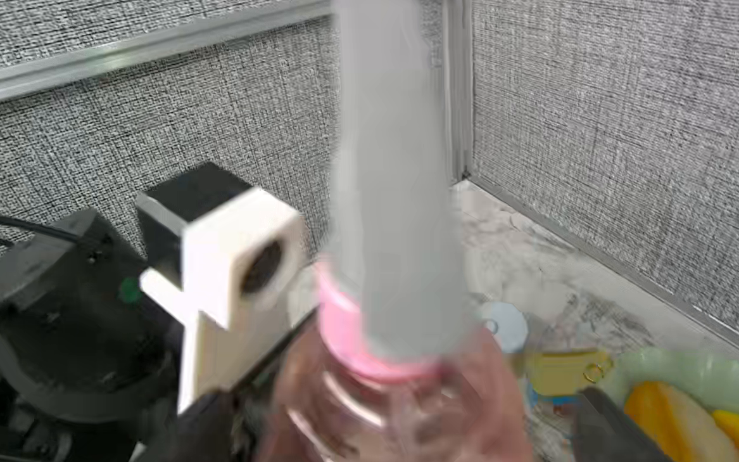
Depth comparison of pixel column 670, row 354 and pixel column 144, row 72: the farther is pixel column 144, row 72.
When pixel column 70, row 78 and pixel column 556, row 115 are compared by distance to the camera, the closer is pixel column 70, row 78.
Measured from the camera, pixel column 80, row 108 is 55.2 cm away.
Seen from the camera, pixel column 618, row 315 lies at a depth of 59.6 cm.
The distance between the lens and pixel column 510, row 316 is 55.0 cm.
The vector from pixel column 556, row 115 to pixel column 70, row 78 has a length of 67.4 cm.
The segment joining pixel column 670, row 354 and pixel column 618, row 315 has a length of 11.4 cm.
